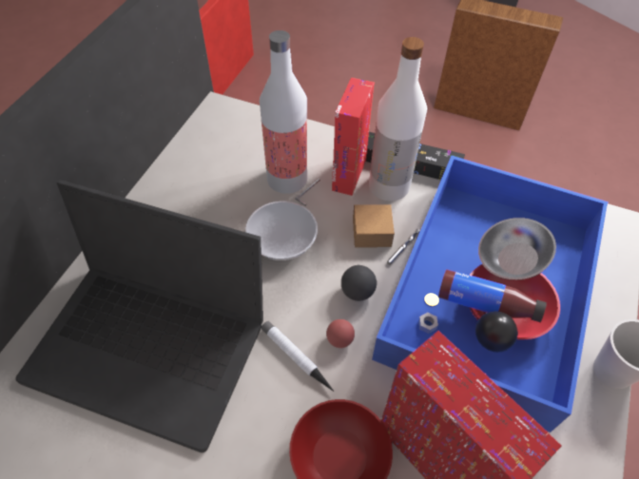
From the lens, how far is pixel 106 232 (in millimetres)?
809

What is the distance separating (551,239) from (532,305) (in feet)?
0.383

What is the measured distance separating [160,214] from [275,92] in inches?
10.40

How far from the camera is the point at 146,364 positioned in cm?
80.4

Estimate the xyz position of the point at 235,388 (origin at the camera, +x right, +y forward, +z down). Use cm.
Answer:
(-12.2, 79.7, 21.5)

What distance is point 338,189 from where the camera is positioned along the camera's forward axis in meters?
1.010

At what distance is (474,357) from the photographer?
82.6 cm

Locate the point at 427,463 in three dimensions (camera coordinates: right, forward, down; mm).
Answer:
(133, 688, 277)

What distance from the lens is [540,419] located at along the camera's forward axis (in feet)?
2.460

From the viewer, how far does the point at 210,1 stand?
219.5 cm

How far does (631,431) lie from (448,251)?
1118mm

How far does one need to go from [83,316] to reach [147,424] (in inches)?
8.32

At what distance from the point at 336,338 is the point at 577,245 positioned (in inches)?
17.96

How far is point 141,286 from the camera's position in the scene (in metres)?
0.881

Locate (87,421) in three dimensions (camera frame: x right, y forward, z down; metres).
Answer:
(-0.325, 0.766, 0.255)

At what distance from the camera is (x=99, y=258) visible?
2.836 ft

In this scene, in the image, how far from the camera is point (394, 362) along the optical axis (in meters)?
0.801

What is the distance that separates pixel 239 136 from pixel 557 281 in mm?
642
